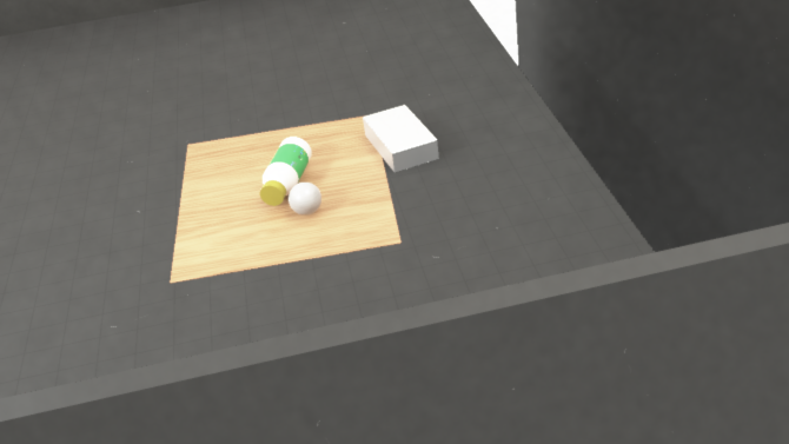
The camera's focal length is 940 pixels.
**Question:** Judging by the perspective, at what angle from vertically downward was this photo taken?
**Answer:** roughly 55°

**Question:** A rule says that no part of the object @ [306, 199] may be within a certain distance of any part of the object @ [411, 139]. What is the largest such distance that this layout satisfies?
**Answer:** roughly 10.8 cm

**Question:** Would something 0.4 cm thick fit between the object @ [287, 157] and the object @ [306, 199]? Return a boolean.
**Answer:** true

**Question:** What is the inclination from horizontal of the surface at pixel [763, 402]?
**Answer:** roughly 90°

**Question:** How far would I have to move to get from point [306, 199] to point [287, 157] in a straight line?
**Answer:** roughly 8.9 cm

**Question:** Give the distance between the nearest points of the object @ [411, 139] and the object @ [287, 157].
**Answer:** roughly 8.5 cm

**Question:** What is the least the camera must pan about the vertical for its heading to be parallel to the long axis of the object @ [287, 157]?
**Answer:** roughly 16°

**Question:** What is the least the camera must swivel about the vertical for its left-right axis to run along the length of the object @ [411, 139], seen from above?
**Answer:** roughly 69°

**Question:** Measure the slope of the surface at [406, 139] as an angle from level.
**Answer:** roughly 0°

